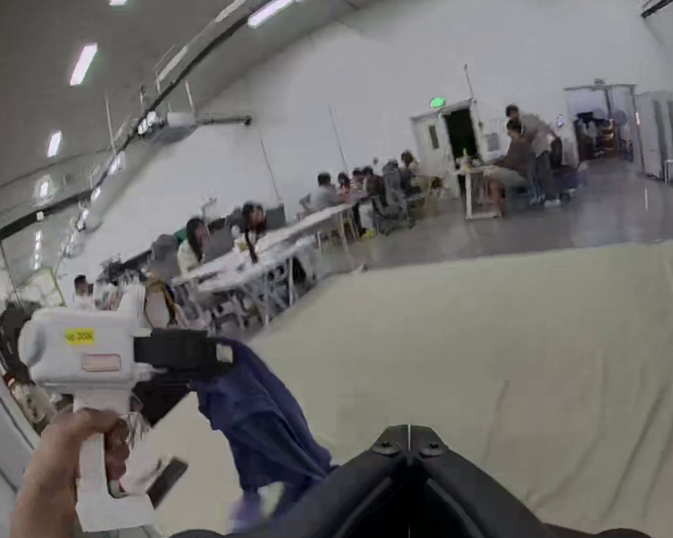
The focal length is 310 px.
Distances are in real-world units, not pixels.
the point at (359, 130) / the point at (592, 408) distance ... 306.2 inches
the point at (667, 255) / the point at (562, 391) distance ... 34.8 inches
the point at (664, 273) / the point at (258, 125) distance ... 383.9 inches
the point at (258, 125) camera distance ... 340.4 inches
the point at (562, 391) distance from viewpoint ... 18.5 inches
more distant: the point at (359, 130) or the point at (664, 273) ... The point at (359, 130)
